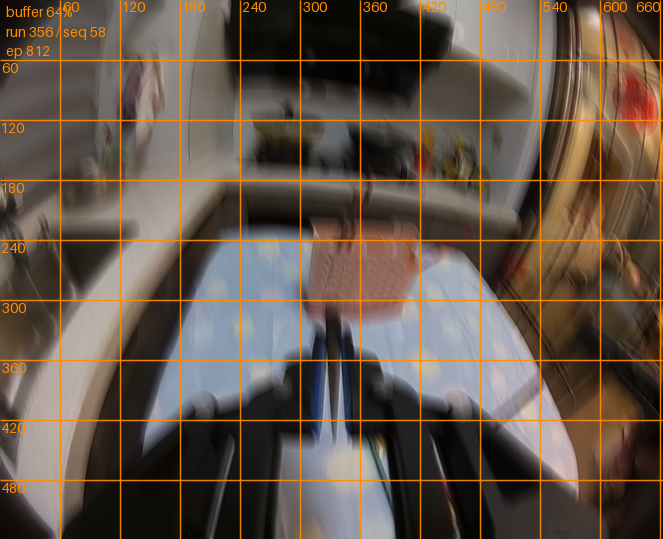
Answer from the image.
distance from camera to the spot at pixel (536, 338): 90.3 cm
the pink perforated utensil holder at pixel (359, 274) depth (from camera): 37.9 cm
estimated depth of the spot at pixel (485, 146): 119.7 cm
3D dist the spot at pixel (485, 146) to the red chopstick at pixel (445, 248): 129.6 cm
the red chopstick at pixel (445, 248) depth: 38.8 cm
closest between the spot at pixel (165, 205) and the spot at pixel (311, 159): the spot at pixel (165, 205)
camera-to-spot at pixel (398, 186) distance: 94.6 cm
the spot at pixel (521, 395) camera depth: 33.1 cm
